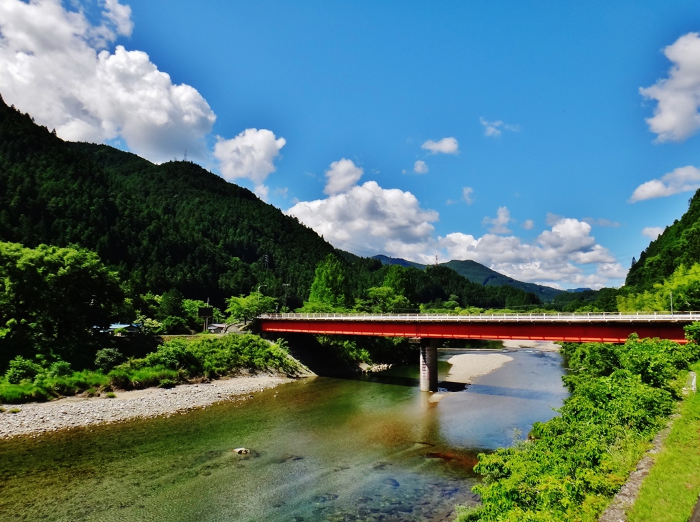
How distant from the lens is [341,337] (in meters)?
78.1

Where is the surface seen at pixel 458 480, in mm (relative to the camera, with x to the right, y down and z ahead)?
(6761, 13714, 25500)

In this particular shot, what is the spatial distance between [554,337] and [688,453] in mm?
31060

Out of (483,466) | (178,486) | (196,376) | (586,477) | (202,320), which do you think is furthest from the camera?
(202,320)

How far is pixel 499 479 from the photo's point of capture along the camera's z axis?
55.2ft

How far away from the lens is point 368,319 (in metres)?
61.5

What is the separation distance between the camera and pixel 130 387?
46625mm

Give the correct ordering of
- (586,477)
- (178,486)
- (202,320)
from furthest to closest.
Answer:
(202,320)
(178,486)
(586,477)

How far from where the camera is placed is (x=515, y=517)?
12.3 m

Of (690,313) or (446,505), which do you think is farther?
(690,313)

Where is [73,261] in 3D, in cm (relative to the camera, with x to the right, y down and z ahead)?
(-3394, 4, 5016)

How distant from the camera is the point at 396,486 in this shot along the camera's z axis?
24547mm

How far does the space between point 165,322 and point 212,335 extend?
10.3 metres

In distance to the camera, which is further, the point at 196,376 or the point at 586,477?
the point at 196,376

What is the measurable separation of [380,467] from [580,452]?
561 inches

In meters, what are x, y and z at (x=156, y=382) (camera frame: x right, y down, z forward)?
(-23.39, 14.72, 49.31)

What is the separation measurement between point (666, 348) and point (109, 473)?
148ft

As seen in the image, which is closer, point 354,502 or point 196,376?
point 354,502

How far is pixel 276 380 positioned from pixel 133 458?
108 ft

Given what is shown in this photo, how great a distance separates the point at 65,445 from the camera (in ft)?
99.8

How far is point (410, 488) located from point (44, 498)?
800 inches

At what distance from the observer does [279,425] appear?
1480 inches

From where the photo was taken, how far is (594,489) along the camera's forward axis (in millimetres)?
14297
